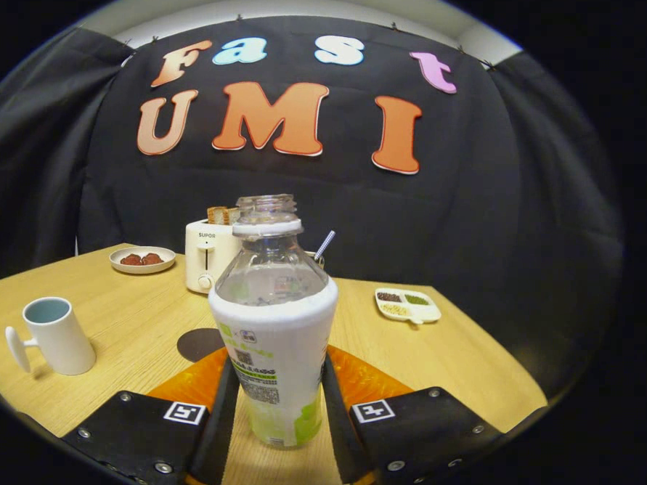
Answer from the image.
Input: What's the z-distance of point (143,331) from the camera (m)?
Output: 0.254 m
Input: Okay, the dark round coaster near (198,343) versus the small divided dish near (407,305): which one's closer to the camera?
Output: the dark round coaster
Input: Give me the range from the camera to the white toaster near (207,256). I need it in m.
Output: 0.423 m
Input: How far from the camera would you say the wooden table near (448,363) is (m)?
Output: 0.291 m
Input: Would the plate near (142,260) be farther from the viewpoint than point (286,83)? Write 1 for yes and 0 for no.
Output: 0
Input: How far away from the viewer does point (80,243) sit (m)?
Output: 0.691 m
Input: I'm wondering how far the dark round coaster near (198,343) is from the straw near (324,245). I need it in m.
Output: 0.408 m
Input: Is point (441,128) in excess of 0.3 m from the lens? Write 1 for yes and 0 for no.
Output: 1
